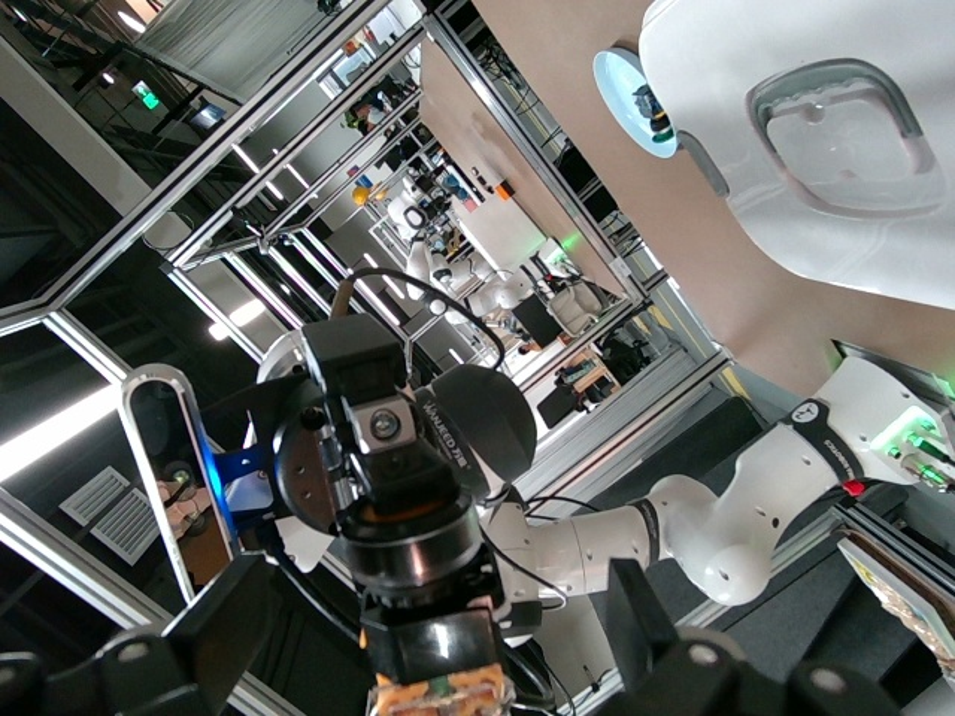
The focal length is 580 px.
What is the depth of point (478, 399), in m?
0.452
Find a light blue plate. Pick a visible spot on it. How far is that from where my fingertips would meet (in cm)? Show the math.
Where the fingertips would meet: at (443, 570), depth ~ 16.4 cm
Light blue plate: at (618, 70), depth ~ 82.9 cm
Forward = object depth - fingertip depth = 82.9 - 16.4 = 66.5 cm
Right of the fingertips ~ 20.9 cm
Down from the fingertips ~ -47.8 cm
Straight-line distance = sqrt(forward**2 + right**2 + down**2) = sqrt(66.5**2 + 20.9**2 + (-47.8)**2) = 84.5 cm
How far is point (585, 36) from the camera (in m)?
0.867
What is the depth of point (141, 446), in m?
0.247
